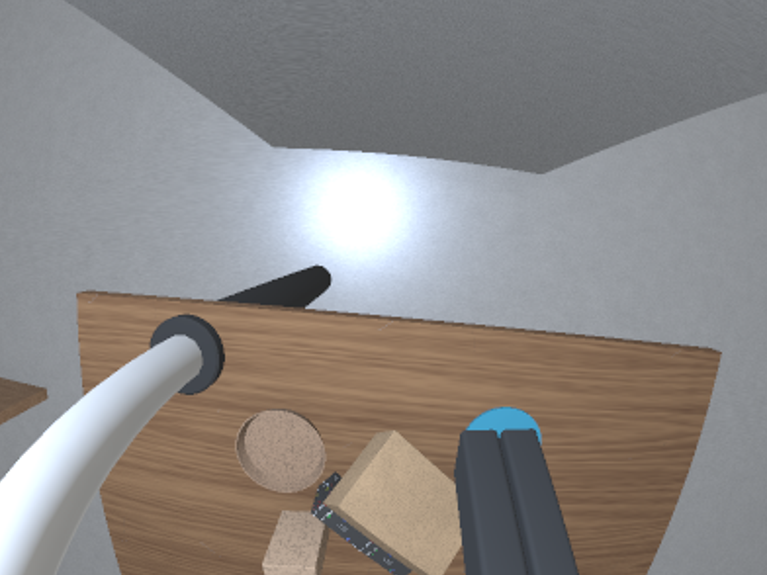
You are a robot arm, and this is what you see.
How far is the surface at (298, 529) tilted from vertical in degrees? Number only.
0
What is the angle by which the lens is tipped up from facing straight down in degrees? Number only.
6
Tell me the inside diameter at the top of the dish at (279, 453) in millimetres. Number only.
102
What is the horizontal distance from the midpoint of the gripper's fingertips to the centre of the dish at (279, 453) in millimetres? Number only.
232
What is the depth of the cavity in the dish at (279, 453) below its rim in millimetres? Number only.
17
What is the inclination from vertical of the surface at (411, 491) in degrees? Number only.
51
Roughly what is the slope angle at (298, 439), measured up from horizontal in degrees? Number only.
0
